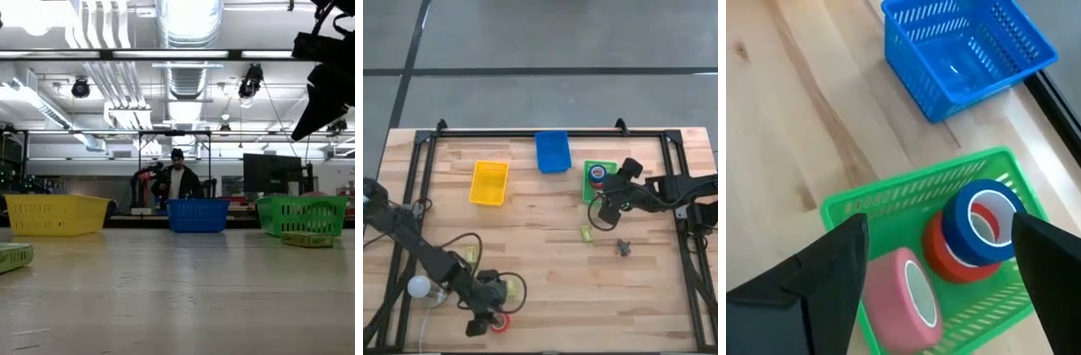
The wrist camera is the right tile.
Q1. If I wanted my jaws lined up with the green plastic basket at (899, 201), how far would I slide sideways? A rough figure will do.
A1. Left 24 mm.

Q2. Robot self-check: advance 200 mm in gripper direction; still short of the green plastic basket at (899, 201)? Return a boolean.
A2. False

